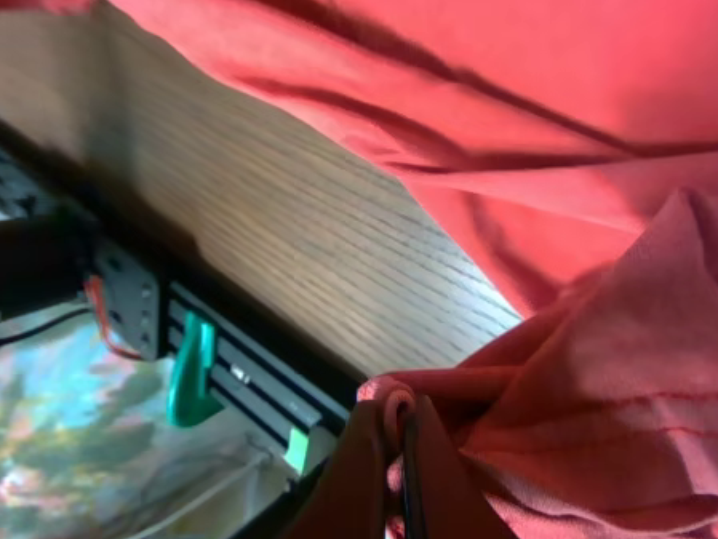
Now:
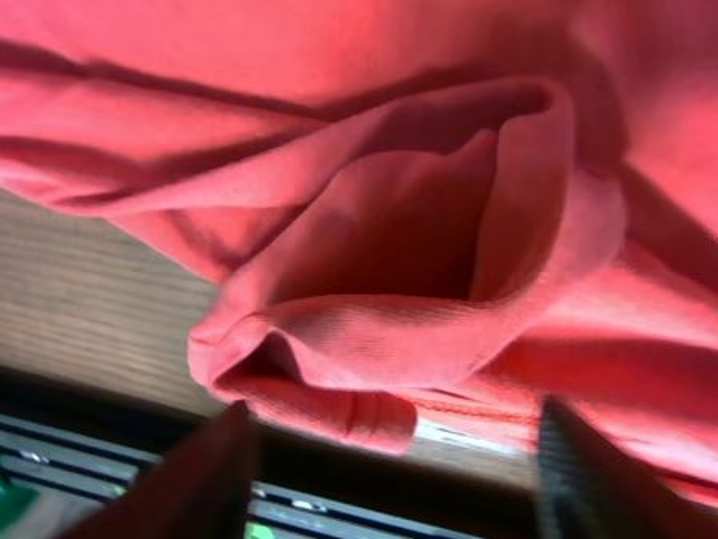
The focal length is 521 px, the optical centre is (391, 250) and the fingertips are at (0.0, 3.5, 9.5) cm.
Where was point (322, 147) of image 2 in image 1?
[635, 176]
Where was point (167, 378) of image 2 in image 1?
[378, 349]
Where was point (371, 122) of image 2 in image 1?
[692, 163]
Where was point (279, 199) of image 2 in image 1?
[577, 211]
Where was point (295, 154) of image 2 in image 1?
[607, 175]
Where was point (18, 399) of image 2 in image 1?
[251, 321]
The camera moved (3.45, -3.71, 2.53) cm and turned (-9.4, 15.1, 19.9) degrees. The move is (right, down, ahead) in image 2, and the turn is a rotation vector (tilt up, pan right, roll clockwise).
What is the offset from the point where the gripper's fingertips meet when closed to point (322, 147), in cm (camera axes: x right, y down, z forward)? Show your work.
Match in image 1: (635, 176)
Lens distortion: small
With the camera's turn undone = (635, 176) rotated by (9.4, -15.1, -19.9) degrees = (441, 42)
Disparity in x = 441 - 322 = 119 px
Pixels from centre = 441 - 391 = 50 px
Depth = (focal length · move right - pixels from centre · move ahead) / disparity = (521 · 3.45 - 50 · 2.53) / 119 = (1797.45 - 126.5) / 119 = 1670.95 / 119 = 14.0 cm
Right of the camera = (x - centre x) · depth / focal length = (322 - 391) · 14.0 / 521 = -1.9 cm
Down from the camera = (y - centre y) · depth / focal length = (147 - 250) · 14.0 / 521 = -2.8 cm
From the fingertips = (right, down, depth) - fingertips = (-1.9, -2.8, 14.0) - (0.0, 3.5, 9.5) = (-1.9, -6.3, 4.5) cm
Between the fingers? no
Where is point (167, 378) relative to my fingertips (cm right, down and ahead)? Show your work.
Match in image 1: (378, 349)
Lens distortion: small
With the camera's turn undone = (378, 349) rotated by (9.4, -15.1, -19.9) degrees = (261, 288)
Disparity in x = 261 - 167 = 94 px
Pixels from centre = 261 - 391 = -130 px
Depth = (focal length · move right - pixels from centre · move ahead) / disparity = (521 · 3.45 - (-130) · 2.53) / 94 = (1797.45 - (-328.9)) / 94 = 2126.35 / 94 = 22.6 cm
Right of the camera = (x - centre x) · depth / focal length = (167 - 391) · 22.6 / 521 = -9.7 cm
Down from the camera = (y - centre y) · depth / focal length = (378 - 250) · 22.6 / 521 = 5.6 cm
From the fingertips = (right, down, depth) - fingertips = (-9.7, 5.6, 22.6) - (0.0, 3.5, 9.5) = (-9.7, 2.1, 13.1) cm
Between the fingers? no
